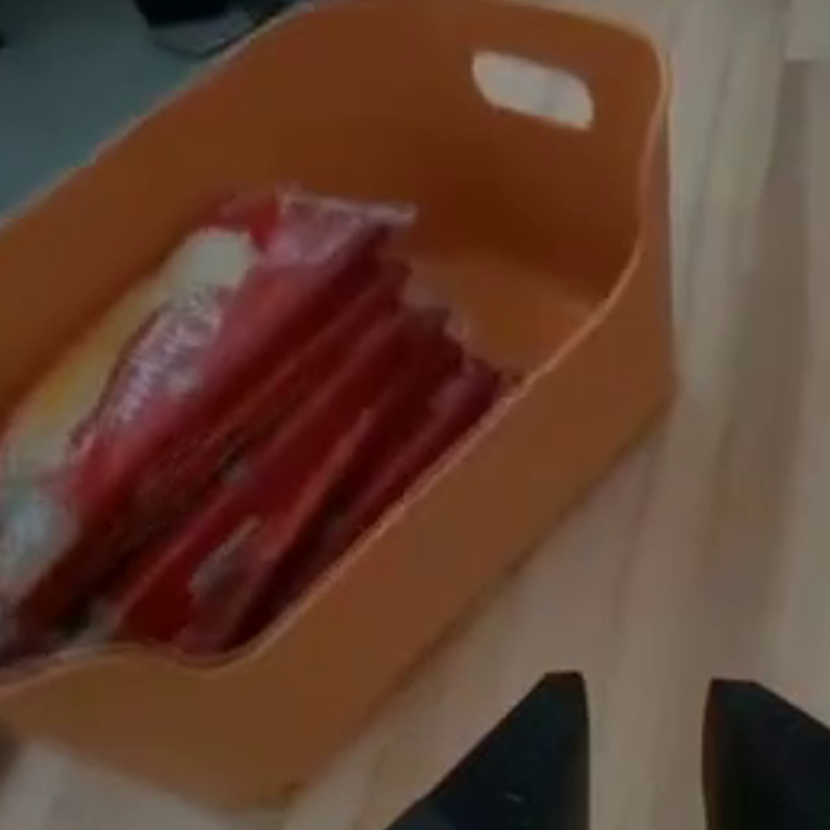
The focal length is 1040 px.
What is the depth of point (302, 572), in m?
0.335
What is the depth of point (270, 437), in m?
0.317
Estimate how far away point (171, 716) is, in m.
0.267
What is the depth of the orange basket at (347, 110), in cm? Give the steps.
True span ≈ 20.6 cm
Edge pixels: (99, 153), (459, 616)
Span in pixels = √((459 - 99)² + (616 - 153)²) = 586 px
Depth = focal length × true span / span in pixels = 1040 × 20.6 / 586 = 36.6 cm
